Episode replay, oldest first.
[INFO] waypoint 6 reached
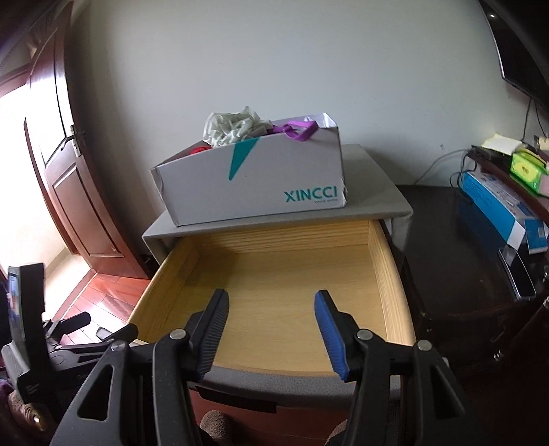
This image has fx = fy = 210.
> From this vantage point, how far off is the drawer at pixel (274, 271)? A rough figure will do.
Maybe 0.40 m.
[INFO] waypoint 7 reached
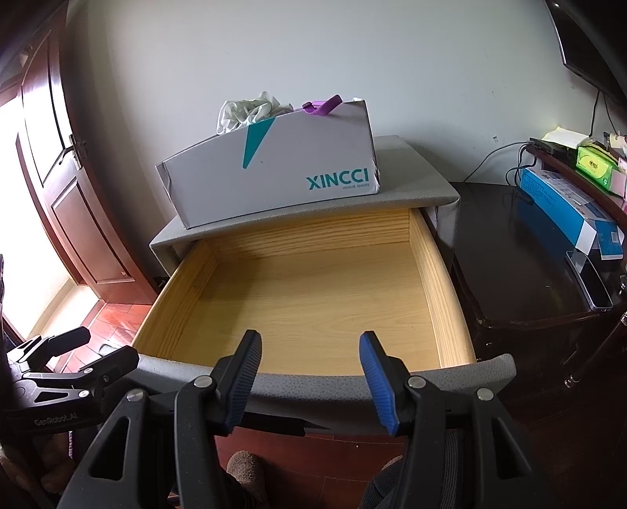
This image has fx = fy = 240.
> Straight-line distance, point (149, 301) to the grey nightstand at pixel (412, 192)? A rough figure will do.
About 1.38 m, straight-line.
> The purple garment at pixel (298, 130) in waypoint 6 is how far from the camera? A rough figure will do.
0.22 m or so.
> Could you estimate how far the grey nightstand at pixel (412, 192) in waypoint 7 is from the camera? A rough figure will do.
Roughly 0.26 m from the viewpoint.
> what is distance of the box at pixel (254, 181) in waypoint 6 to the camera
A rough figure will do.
It's 0.28 m away.
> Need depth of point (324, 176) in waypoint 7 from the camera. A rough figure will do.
0.27 m or so.
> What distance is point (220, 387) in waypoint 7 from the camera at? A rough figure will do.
Roughly 0.07 m from the viewpoint.
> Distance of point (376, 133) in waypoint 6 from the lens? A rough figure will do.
0.52 m or so.
